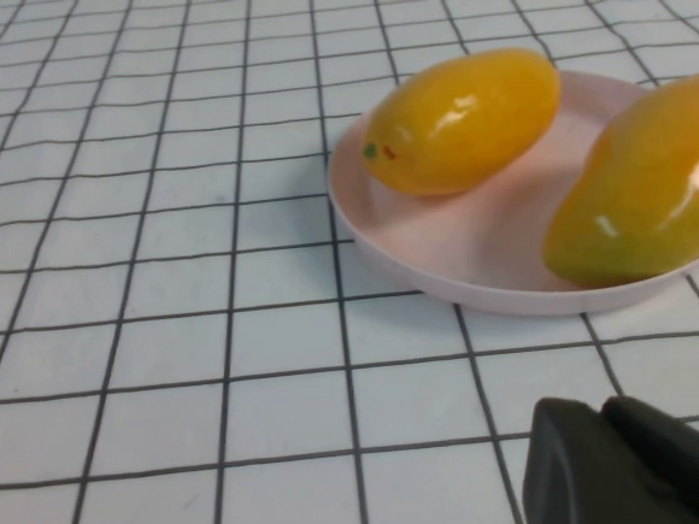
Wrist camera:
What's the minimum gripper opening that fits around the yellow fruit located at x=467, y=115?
approx. 0.055 meters
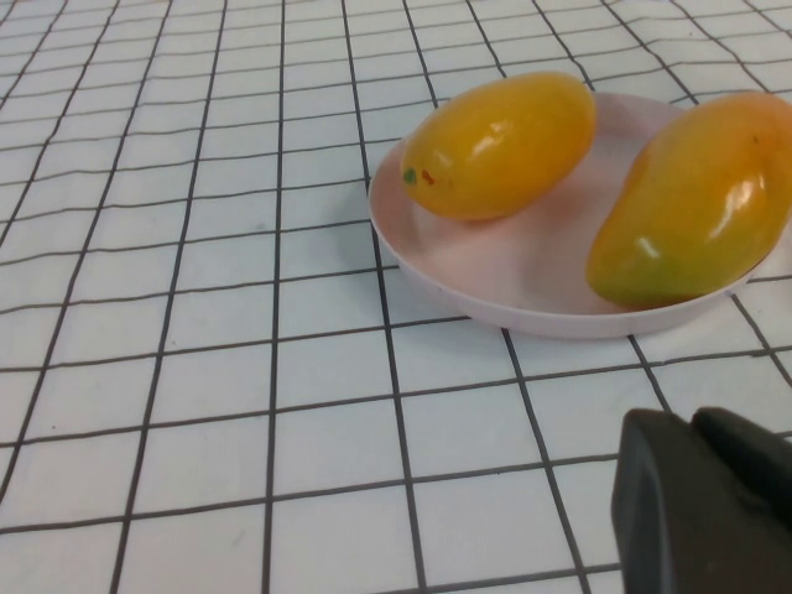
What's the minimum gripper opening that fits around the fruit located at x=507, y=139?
approx. 0.057 meters
